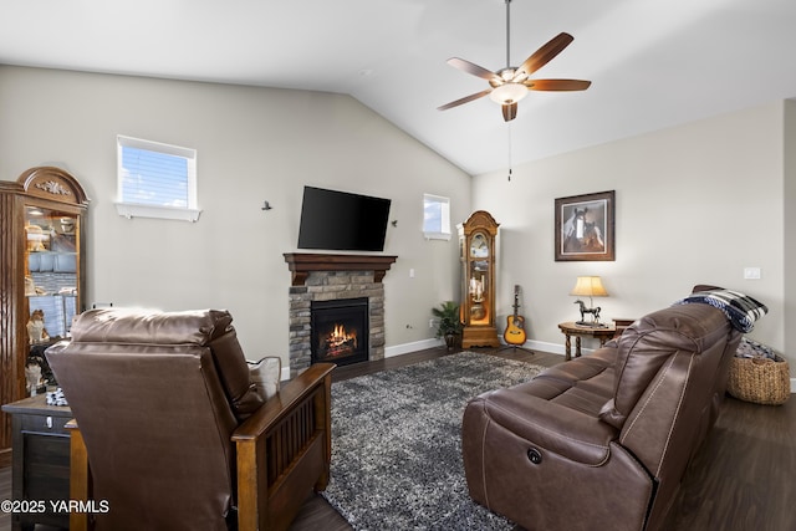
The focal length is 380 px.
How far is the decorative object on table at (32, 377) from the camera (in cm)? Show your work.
Edges: (32, 362), (35, 396)
Actual span ≈ 21.0 cm
Span in the image = √((35 − 32)² + (396 − 362)²) = 34 px
Distance = focal length × actual span / span in the image = 380 × 21.0 / 34 = 234.7 cm
